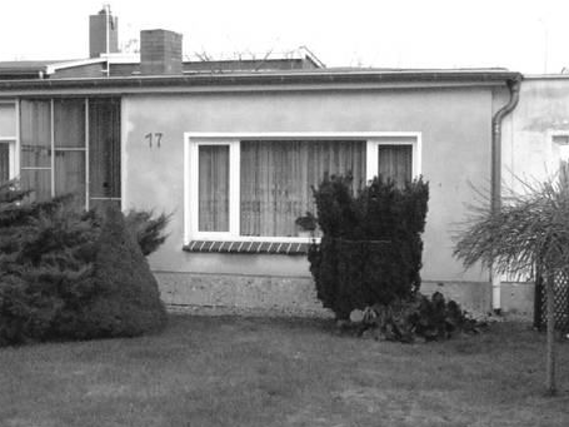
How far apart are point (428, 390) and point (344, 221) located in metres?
3.51

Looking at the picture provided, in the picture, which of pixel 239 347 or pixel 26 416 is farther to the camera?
pixel 239 347

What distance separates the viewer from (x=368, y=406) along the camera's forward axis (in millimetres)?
10442

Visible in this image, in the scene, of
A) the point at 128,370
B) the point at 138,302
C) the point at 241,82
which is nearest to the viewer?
the point at 128,370

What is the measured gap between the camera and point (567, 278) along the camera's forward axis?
11258 mm

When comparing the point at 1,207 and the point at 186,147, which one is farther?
the point at 186,147

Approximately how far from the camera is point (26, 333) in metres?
13.3

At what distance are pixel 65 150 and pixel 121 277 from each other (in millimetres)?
4489

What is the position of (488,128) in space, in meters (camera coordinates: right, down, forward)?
(2.54, -1.06, 15.90)

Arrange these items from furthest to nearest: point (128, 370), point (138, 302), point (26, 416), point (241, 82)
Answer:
point (241, 82), point (138, 302), point (128, 370), point (26, 416)

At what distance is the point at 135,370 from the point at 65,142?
6.90 m

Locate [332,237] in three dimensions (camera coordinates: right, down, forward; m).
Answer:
(0.55, 0.28, 14.54)

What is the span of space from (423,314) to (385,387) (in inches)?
121

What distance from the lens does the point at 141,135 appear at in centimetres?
1716

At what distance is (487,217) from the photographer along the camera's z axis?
1130 cm

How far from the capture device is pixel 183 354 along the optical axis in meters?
12.6

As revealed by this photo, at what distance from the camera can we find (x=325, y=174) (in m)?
16.2

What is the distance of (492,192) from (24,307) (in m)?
6.13

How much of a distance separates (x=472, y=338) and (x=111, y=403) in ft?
17.7

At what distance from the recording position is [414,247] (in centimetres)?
1440

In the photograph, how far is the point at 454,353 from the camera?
13.3 meters

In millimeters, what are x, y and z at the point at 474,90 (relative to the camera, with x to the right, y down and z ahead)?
(2366, -1528, 15917)
